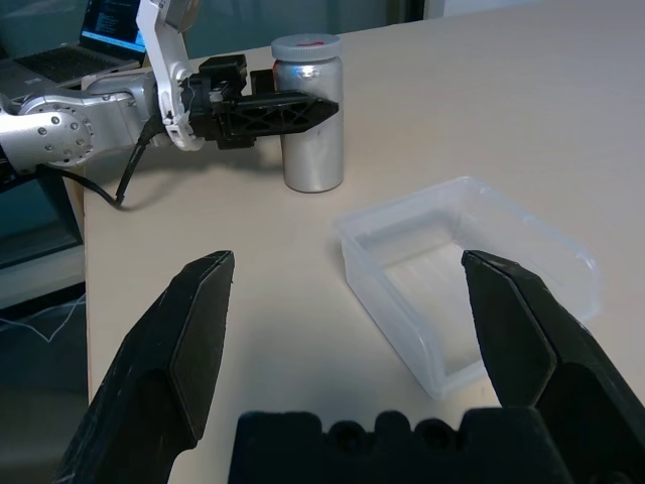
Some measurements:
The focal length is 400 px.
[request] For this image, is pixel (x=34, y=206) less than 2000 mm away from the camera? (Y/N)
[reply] Y
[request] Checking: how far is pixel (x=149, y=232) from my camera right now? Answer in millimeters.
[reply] 325
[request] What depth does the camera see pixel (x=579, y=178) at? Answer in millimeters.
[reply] 333
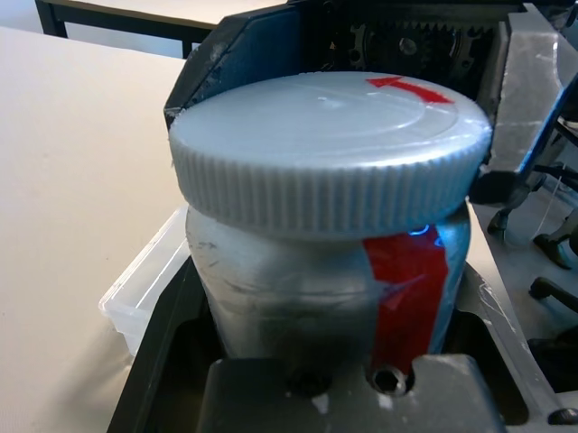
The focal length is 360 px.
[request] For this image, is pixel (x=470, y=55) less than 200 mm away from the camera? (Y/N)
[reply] Y
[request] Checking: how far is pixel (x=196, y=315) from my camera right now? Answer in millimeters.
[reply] 79
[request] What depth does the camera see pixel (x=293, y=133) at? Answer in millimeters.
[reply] 63
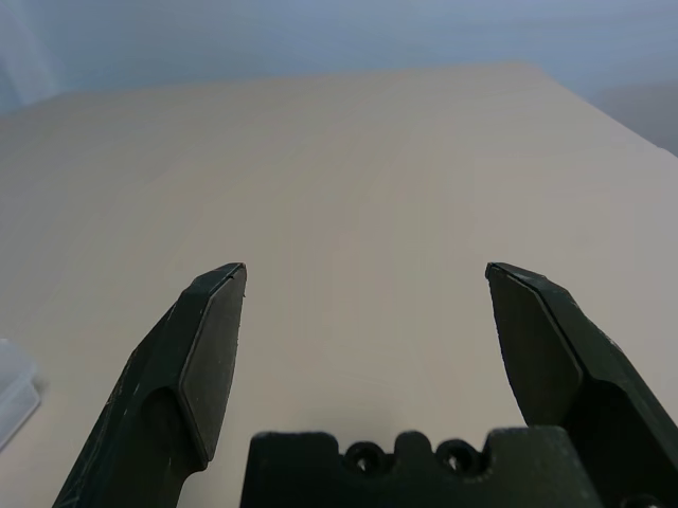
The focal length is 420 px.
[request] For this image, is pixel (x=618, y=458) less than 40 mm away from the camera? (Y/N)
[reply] N
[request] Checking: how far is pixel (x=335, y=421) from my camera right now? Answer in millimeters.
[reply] 203
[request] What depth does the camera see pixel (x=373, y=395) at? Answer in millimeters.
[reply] 213
